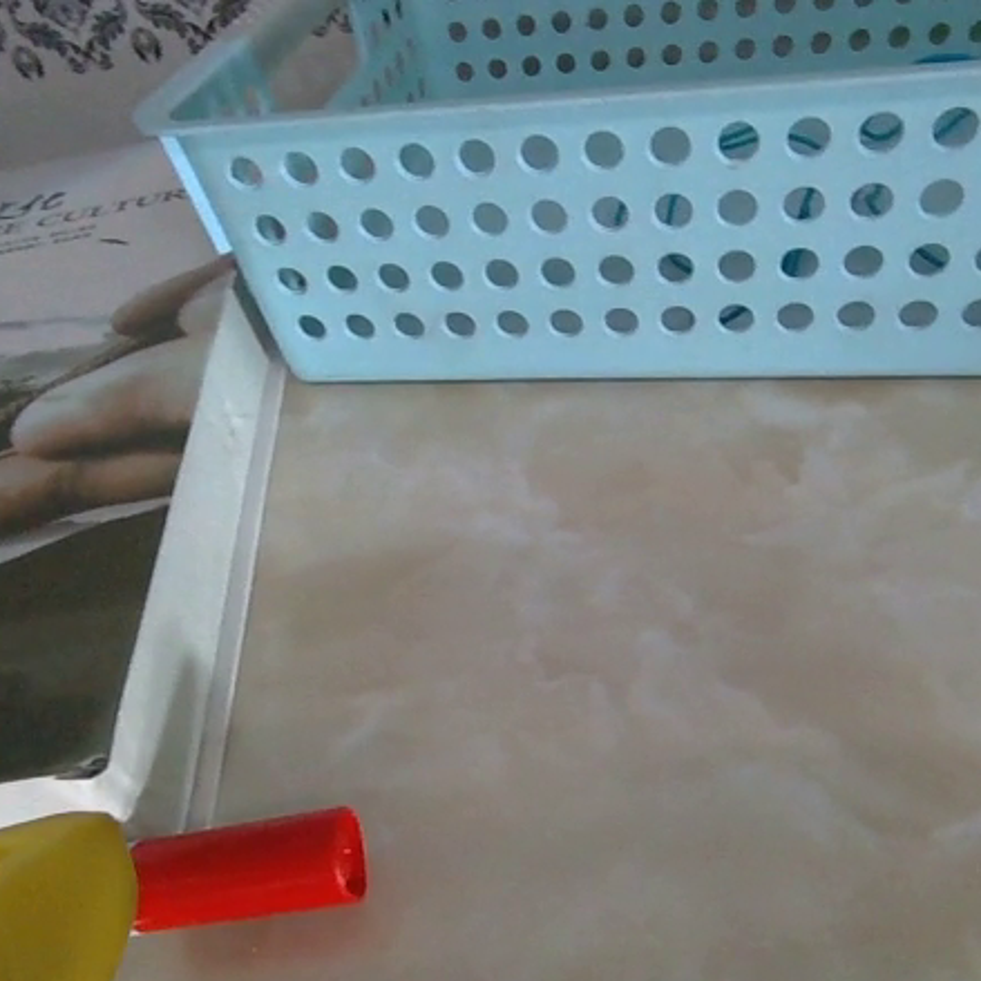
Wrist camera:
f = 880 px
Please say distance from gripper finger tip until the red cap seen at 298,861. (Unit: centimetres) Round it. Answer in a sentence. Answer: The distance from the fingertips to the red cap seen at 298,861 is 7cm.
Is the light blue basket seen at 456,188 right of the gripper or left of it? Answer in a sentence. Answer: To center on the light blue basket seen at 456,188, the arm must translate left.
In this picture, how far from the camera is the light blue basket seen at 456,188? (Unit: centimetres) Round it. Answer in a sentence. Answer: The light blue basket seen at 456,188 lies at roughly 21cm from the camera.
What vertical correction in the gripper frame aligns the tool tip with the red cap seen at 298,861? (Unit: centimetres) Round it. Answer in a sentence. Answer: The gripper's vertical error to the red cap seen at 298,861, expressed in its own frame, is 4cm down.
